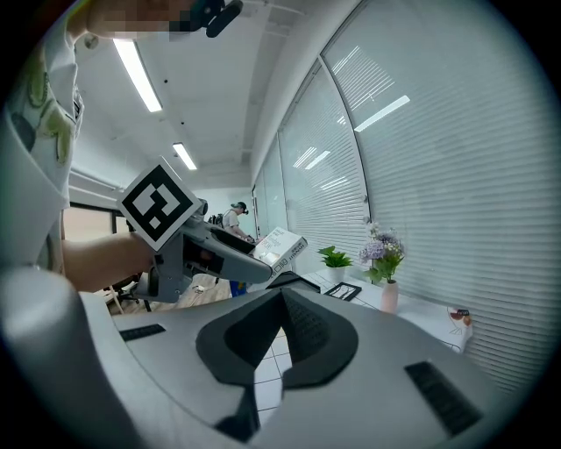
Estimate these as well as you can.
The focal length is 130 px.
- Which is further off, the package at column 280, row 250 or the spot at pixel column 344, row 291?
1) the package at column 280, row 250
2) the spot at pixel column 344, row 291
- 2
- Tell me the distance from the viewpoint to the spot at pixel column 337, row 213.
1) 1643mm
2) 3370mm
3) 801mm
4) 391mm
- 3
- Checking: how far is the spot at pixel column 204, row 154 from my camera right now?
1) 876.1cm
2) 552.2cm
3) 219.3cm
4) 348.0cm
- 4
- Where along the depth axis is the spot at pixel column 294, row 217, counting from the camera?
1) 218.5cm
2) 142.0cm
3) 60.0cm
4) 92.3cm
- 2
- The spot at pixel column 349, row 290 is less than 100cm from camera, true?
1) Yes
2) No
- 1
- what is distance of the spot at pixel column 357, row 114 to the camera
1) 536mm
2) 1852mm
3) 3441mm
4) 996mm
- 1
